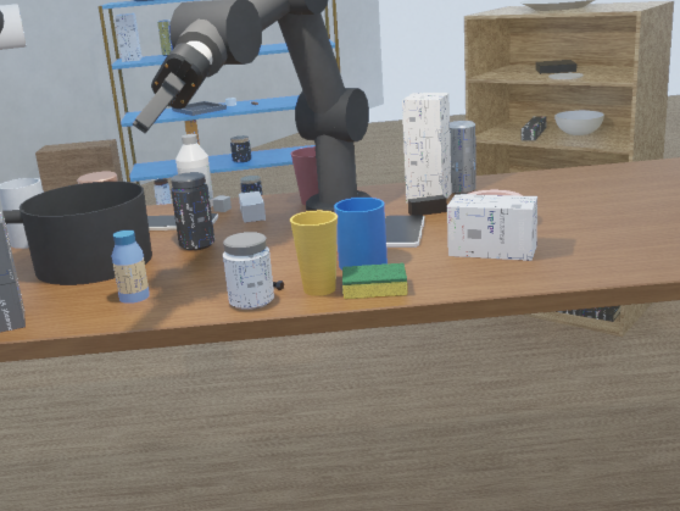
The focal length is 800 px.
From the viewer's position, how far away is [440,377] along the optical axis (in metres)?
2.342

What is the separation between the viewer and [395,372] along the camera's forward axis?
7.826ft

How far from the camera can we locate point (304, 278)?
3.719 feet

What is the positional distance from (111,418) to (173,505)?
0.473 m

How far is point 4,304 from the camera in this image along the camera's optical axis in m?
1.079

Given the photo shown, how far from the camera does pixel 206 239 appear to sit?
1.349m

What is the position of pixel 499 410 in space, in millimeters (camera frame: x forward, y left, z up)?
(2159, -426, -415)

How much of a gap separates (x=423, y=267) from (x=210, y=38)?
0.456 m

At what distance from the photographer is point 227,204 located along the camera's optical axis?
61.25 inches

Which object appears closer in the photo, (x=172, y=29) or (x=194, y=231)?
(x=172, y=29)

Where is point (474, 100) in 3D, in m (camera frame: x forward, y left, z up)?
(2.592, -0.435, 0.501)

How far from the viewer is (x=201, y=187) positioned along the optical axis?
132.4 centimetres

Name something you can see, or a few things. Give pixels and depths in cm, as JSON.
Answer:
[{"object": "can", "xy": [462, 156], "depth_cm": 152.0}, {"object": "jar", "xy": [247, 271], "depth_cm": 107.9}, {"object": "box", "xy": [427, 144], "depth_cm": 146.5}, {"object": "phone", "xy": [403, 231], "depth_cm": 134.6}]

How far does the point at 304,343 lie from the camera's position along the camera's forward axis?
8.544 feet

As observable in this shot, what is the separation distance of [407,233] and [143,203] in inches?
17.30

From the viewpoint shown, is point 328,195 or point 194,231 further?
point 328,195

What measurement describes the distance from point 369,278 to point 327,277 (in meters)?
0.061
